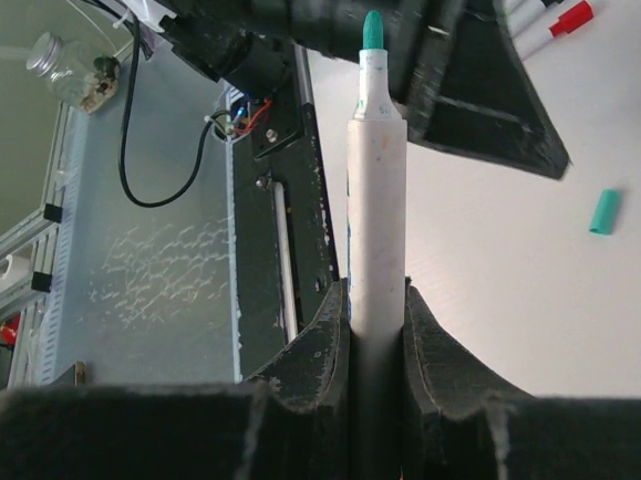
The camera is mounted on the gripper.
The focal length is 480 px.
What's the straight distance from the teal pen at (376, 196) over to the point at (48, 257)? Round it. 84 cm
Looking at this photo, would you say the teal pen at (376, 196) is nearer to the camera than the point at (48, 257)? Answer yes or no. yes
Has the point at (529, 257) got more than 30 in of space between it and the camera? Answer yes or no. no
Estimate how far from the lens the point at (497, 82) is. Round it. 21 cm
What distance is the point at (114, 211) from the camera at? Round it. 73 cm
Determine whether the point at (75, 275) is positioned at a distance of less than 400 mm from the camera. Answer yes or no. no
